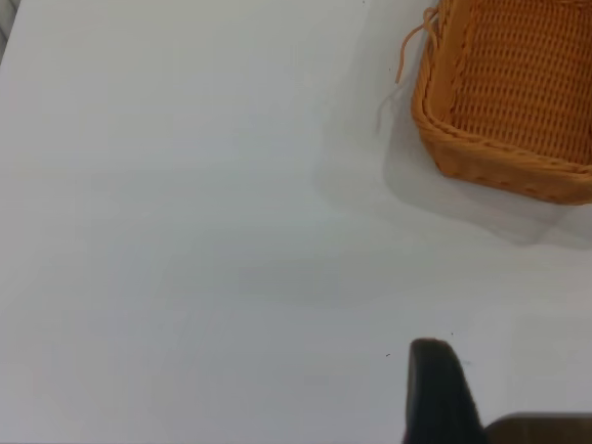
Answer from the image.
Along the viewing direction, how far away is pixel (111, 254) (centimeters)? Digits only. 49
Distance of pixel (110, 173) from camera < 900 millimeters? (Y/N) Y
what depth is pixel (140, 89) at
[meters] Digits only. 0.57
